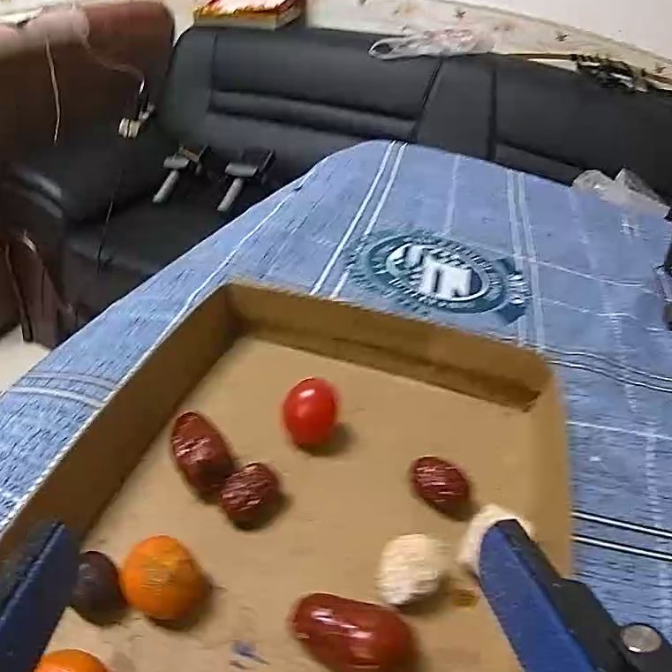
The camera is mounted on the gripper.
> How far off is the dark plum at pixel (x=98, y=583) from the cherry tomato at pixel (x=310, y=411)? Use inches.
4.9 inches
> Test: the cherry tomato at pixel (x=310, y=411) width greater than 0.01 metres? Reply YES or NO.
YES
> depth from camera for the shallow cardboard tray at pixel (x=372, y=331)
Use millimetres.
308 millimetres
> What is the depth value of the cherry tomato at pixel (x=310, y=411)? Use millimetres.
256 millimetres
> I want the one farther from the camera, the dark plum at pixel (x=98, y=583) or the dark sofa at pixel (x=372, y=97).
the dark sofa
